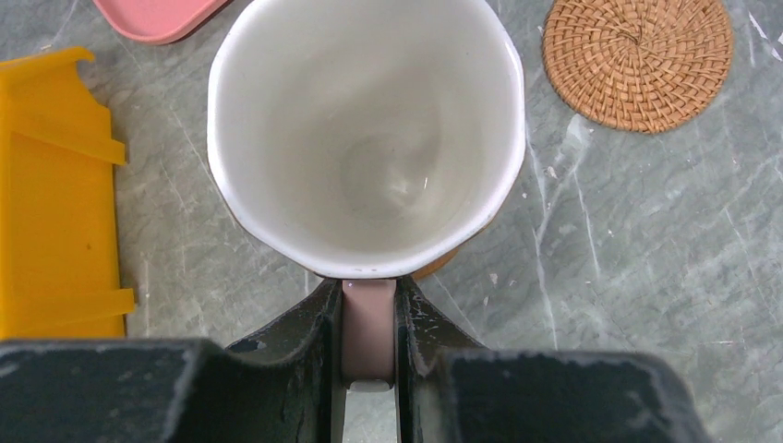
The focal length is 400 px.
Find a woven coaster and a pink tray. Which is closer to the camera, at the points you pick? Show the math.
Woven coaster: pixel (637, 53), depth ≈ 21.6 cm
Pink tray: pixel (153, 22), depth ≈ 25.0 cm
Depths: 21.6 < 25.0
Closer: woven coaster
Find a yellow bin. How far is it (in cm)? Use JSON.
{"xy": [64, 299], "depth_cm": 19.0}
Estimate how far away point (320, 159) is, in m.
0.147
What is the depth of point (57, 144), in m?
0.197
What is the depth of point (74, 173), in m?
0.211
